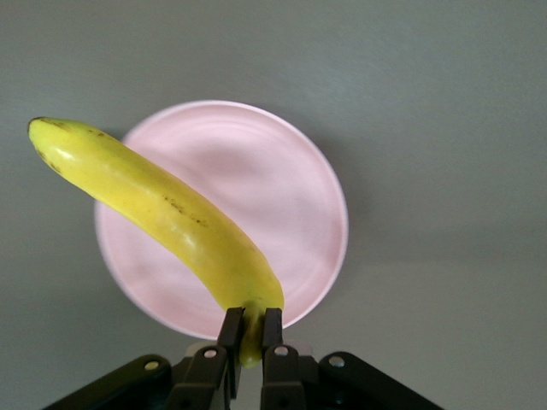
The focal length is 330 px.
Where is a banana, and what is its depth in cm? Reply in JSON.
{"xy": [163, 214], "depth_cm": 16.8}
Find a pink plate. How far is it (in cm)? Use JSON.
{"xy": [282, 206], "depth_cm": 27.1}
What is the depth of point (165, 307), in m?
0.29
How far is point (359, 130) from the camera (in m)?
0.26
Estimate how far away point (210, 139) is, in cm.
25.9
